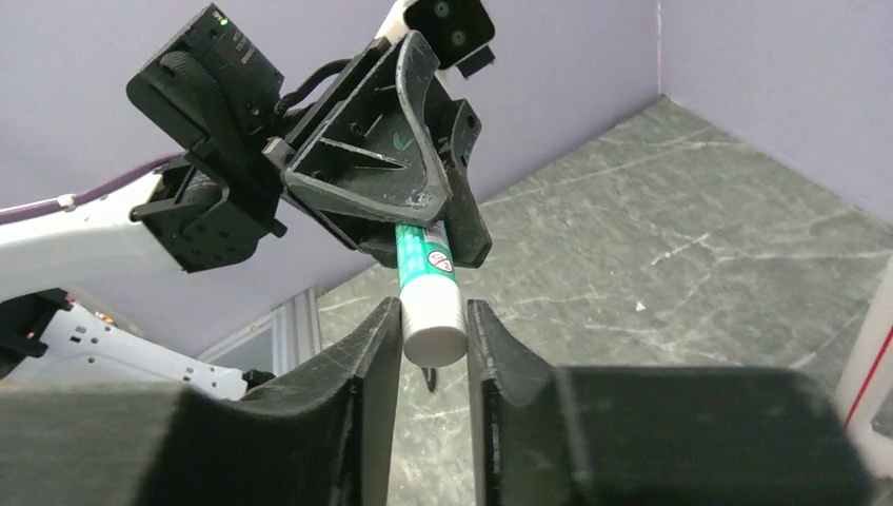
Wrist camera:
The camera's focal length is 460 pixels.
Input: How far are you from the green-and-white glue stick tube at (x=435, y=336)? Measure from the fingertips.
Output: My estimate: 0.020 m.
